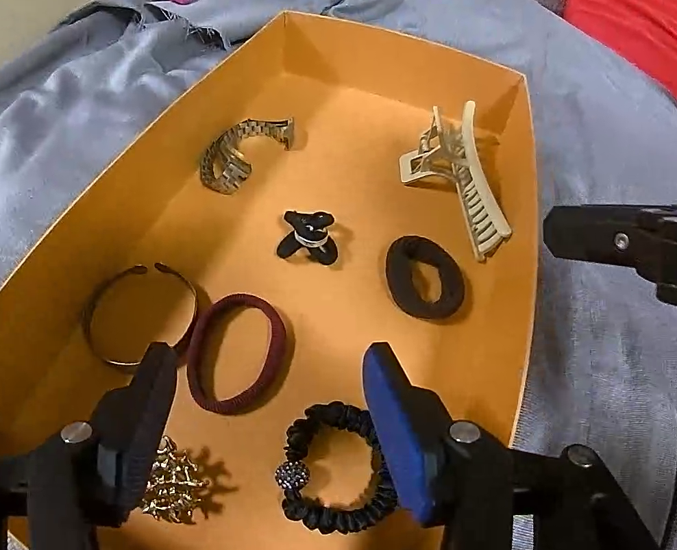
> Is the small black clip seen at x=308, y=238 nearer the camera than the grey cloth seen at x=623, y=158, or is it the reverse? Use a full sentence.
Comparing the small black clip seen at x=308, y=238 and the grey cloth seen at x=623, y=158, the smaller distance from the camera belongs to the small black clip.
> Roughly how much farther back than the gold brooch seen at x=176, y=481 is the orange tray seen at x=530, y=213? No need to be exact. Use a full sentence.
Subtracting the depth of the gold brooch seen at x=176, y=481 from that of the orange tray seen at x=530, y=213 gives 5cm.
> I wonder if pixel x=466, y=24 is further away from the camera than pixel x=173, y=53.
yes
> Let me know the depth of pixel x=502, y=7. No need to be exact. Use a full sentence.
The depth of pixel x=502, y=7 is 51cm.
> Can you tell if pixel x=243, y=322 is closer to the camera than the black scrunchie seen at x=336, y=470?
no
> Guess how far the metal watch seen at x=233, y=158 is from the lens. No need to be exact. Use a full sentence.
The metal watch seen at x=233, y=158 has a depth from the camera of 25cm.
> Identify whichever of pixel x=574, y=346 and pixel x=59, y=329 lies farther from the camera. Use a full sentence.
Out of pixel x=574, y=346 and pixel x=59, y=329, the one further from the camera is pixel x=574, y=346.
